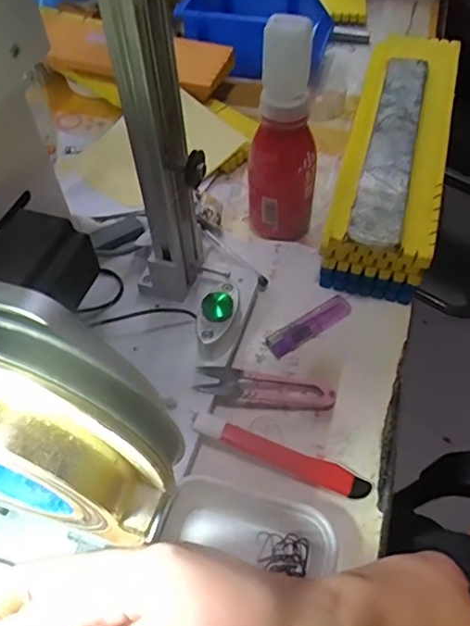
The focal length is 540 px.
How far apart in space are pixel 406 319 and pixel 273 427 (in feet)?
0.51

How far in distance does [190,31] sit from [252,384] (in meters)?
0.48

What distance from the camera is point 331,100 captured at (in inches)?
25.53

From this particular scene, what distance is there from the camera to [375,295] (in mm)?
471

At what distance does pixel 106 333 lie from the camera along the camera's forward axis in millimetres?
422

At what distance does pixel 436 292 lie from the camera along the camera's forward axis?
1.38 meters

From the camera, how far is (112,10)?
267 millimetres

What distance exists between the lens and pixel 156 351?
41.5 cm

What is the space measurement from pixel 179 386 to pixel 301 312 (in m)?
0.13

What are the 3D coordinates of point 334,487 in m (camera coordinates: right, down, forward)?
(0.067, 0.117, 0.362)

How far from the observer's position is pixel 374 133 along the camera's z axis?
498 mm

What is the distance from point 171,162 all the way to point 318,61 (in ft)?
1.38

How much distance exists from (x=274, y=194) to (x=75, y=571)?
337 millimetres

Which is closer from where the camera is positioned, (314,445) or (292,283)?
(314,445)

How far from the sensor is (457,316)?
136.4 centimetres

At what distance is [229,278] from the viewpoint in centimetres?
45.7

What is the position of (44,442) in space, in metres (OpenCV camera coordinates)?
(-0.066, 0.045, 0.187)

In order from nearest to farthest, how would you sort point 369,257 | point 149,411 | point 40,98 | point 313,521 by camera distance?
point 149,411, point 313,521, point 369,257, point 40,98

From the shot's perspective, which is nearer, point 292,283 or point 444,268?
point 292,283

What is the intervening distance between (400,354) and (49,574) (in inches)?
11.68

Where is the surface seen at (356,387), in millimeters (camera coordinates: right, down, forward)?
(94, 58, 417)

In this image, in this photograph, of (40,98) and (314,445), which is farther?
(40,98)

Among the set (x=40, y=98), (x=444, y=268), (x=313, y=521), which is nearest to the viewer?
(x=313, y=521)
